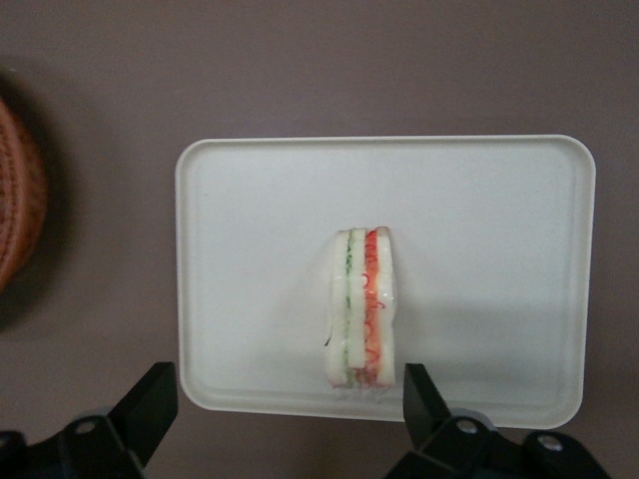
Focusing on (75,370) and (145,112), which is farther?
(75,370)

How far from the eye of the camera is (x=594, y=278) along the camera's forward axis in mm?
346

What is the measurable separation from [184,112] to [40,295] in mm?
247

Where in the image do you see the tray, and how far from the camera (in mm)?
(479,221), 353 mm

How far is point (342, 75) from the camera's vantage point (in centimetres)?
35.9

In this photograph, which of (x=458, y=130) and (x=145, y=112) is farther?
(x=145, y=112)

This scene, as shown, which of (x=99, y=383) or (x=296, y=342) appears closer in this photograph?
(x=296, y=342)

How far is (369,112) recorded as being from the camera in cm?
35.9

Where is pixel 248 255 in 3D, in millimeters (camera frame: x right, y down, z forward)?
(-73, 11, 380)

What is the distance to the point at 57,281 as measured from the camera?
15.84 inches

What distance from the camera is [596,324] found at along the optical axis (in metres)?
0.349

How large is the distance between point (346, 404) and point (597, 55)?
38.9 cm

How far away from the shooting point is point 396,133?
0.358 metres

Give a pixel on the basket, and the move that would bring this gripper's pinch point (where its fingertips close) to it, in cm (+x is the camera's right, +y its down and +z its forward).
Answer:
[18,215], offset (-25.7, -7.9, 17.8)

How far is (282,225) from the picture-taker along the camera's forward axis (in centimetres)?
37.4

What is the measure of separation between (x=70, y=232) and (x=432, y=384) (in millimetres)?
406

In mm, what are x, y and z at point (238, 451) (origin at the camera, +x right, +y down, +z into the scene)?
(-86, 213, 396)

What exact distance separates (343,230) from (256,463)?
255mm

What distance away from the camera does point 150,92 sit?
38.0cm

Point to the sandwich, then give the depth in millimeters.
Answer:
(360,307), 307 millimeters
